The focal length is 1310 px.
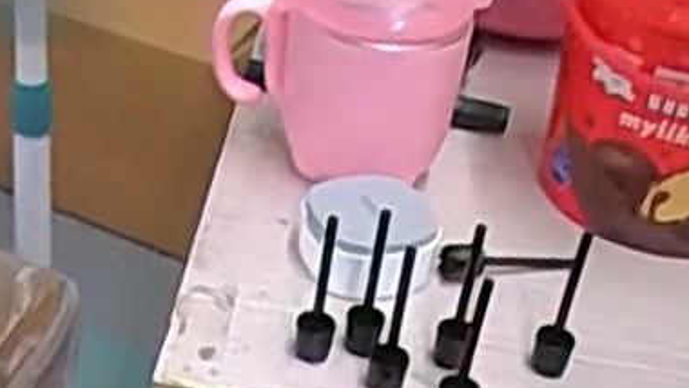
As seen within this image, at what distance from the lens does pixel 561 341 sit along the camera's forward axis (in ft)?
1.68

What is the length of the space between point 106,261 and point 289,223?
1.19m

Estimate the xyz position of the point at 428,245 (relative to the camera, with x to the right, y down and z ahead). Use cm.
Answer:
(3.4, 2.1, 53.6)

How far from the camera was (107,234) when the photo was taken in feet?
5.62

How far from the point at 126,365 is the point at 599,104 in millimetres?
1059

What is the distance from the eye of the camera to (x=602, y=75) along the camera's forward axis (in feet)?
1.82

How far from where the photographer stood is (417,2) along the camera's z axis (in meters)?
0.55

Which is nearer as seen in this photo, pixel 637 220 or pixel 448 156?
pixel 637 220

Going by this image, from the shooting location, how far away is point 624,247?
1.950ft

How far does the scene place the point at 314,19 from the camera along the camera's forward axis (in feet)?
1.82

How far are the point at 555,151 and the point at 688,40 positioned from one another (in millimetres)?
107

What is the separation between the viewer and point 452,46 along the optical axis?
55.7 cm

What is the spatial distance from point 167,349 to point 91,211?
1192mm

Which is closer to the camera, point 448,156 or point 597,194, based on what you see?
point 597,194

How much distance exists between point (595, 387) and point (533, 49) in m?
0.27

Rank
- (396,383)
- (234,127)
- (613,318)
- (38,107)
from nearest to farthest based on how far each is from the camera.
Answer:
(396,383) → (613,318) → (234,127) → (38,107)

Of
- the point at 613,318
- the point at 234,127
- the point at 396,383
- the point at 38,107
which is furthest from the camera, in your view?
the point at 38,107

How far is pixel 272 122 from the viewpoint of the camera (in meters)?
0.62

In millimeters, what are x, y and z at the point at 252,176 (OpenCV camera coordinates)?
(-42, -8, 603)

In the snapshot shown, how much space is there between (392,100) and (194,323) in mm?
130

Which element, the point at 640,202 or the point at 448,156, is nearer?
the point at 640,202

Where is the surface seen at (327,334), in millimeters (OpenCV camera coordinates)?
(-7, 54, 499)

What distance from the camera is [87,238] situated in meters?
1.74
